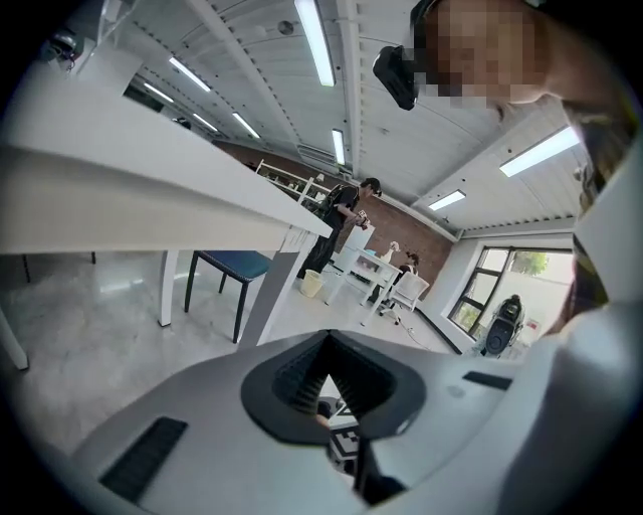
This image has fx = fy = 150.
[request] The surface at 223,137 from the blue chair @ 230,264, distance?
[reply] 6.77 metres
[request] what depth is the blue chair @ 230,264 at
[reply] 0.66 metres
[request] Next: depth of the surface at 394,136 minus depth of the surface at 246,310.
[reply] 1.15 metres
